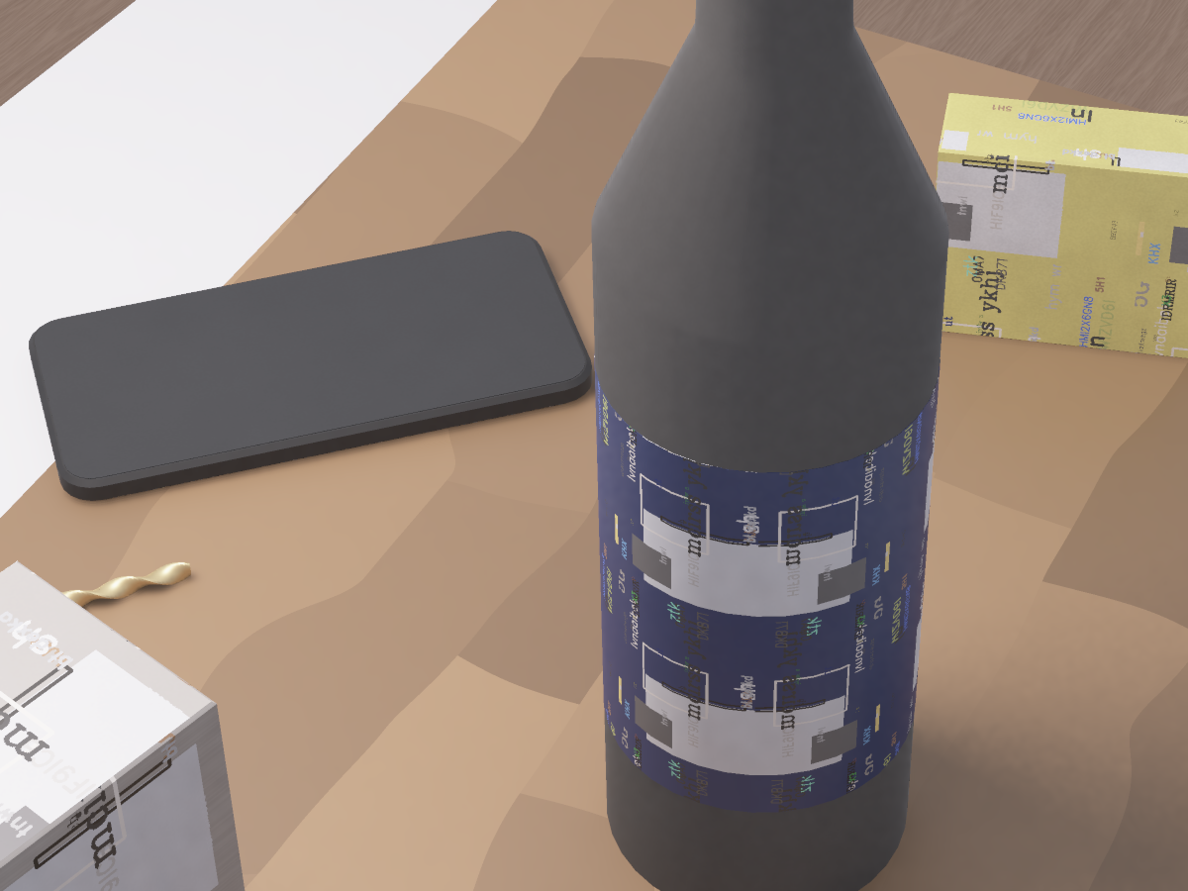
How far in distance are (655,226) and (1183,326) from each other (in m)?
0.306

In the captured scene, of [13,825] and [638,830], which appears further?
[638,830]

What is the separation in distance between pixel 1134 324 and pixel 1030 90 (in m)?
0.130

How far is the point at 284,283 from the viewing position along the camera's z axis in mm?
938

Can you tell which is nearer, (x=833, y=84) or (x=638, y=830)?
(x=833, y=84)

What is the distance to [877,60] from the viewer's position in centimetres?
102.7

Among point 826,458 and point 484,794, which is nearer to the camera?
point 826,458

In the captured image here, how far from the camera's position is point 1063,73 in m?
2.273

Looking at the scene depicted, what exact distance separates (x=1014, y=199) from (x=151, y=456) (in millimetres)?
253

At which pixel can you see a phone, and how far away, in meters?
(305, 364), 0.911 meters

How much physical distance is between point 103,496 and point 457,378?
0.106 metres

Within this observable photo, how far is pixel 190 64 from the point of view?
1.034 meters

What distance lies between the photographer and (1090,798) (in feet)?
2.611

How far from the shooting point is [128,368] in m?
0.911

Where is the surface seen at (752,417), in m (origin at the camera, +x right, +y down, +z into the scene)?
(0.033, -0.006, 0.657)

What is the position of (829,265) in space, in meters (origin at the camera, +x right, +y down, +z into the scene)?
(0.048, -0.036, 0.639)

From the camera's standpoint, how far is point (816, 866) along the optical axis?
0.760 metres

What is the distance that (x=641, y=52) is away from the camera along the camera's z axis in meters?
1.033
